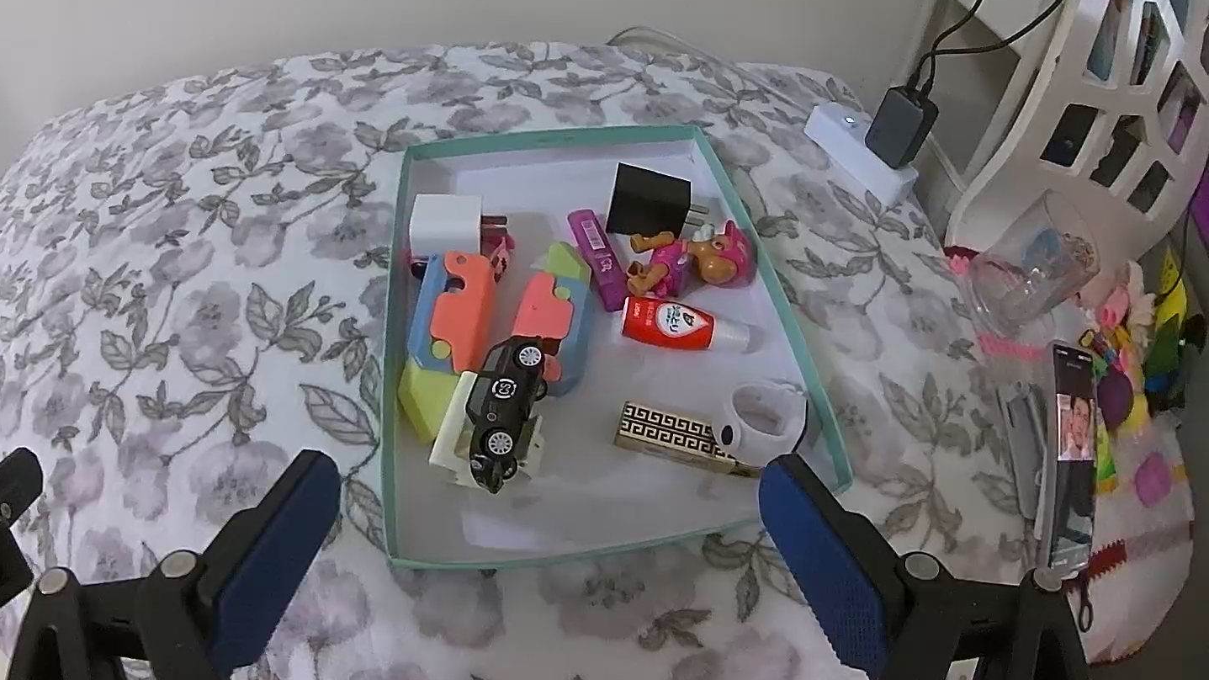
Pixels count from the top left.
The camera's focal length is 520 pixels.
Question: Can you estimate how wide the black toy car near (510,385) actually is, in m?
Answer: approximately 0.029 meters

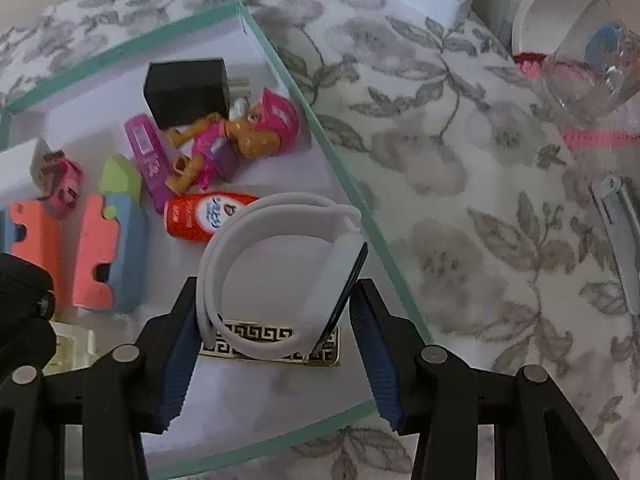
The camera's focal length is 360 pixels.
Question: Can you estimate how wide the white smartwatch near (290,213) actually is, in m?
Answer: approximately 0.046 meters

